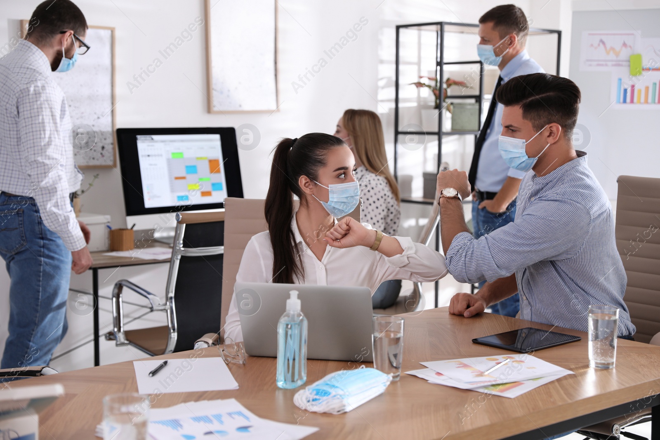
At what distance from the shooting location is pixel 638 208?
2309mm

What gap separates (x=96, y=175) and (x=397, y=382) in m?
2.45

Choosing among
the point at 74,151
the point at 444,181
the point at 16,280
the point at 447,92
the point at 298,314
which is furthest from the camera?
the point at 447,92

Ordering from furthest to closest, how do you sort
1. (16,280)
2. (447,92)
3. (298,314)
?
(447,92), (16,280), (298,314)

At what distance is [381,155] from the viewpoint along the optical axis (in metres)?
3.33

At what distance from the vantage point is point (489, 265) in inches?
70.3

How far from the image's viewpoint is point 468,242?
1.84 meters

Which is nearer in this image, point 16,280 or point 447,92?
point 16,280

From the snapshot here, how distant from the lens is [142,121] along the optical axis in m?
3.38

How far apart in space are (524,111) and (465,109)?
2.49m

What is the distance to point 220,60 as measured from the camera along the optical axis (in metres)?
3.64

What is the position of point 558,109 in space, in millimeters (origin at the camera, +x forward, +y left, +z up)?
(1871, -678, 329)

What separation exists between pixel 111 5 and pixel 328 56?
1.41 m

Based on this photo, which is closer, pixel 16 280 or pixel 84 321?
pixel 16 280

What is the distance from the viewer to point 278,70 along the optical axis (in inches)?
153

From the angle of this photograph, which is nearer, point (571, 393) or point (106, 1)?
point (571, 393)

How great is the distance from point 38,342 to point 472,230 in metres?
3.07

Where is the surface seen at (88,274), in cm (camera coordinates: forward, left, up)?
(329, 126, -28)

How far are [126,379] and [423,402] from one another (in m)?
0.63

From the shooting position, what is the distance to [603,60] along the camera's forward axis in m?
4.75

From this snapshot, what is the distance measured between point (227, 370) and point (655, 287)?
1635mm

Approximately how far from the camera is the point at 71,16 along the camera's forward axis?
8.62 ft

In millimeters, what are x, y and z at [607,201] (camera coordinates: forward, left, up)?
(1820, -800, 52)
